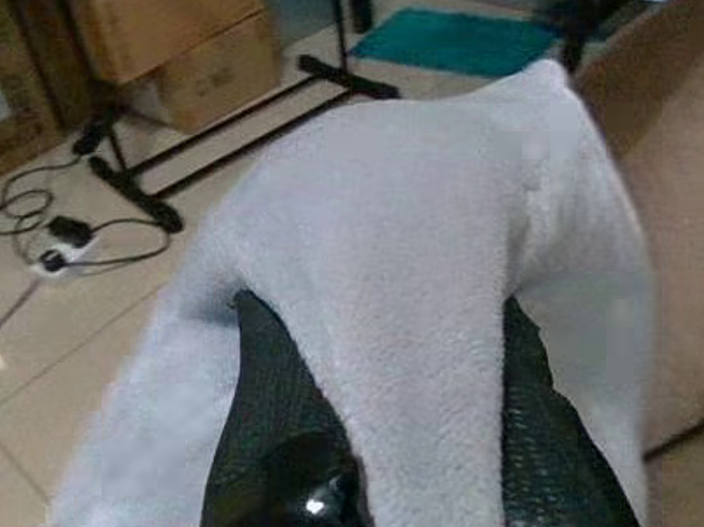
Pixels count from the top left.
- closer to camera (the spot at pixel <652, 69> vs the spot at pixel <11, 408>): spot at pixel <652, 69>
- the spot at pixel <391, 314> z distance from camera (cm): 6.4
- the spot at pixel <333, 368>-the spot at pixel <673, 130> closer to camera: spot at pixel <333, 368>
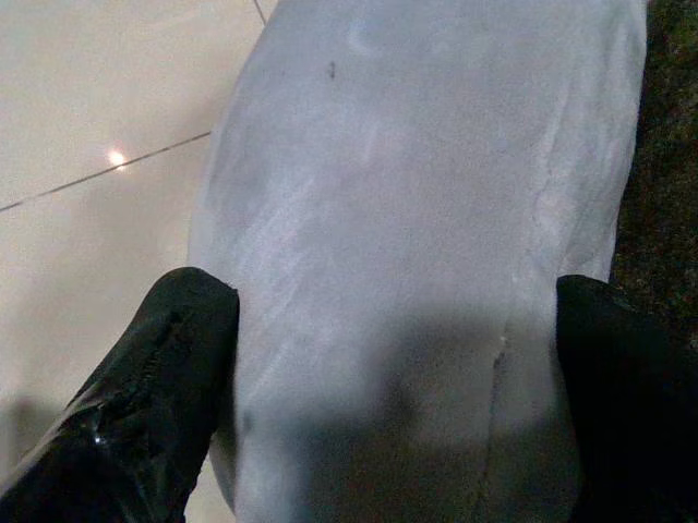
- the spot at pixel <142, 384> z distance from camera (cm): 6.3
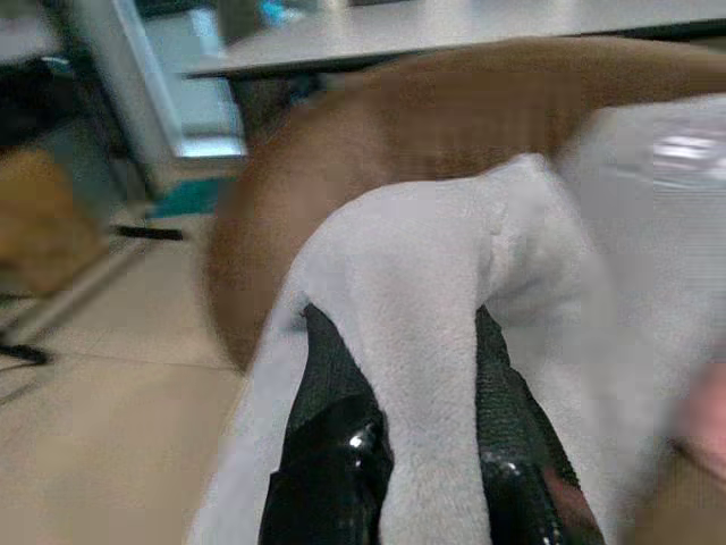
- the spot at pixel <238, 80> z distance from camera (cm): 89.5
